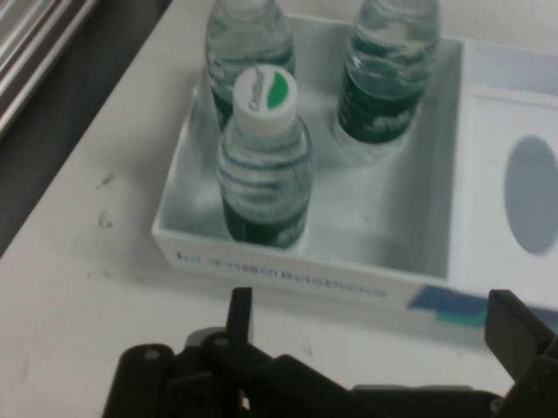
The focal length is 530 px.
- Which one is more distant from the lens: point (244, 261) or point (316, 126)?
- point (316, 126)
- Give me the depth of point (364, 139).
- around 410 millimeters
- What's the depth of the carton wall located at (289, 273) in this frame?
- around 365 millimeters
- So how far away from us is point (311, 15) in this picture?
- around 512 millimeters
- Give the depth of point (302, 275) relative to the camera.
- around 363 millimeters
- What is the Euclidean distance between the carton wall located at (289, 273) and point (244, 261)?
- around 32 millimeters
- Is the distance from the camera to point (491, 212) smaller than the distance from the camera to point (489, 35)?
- yes
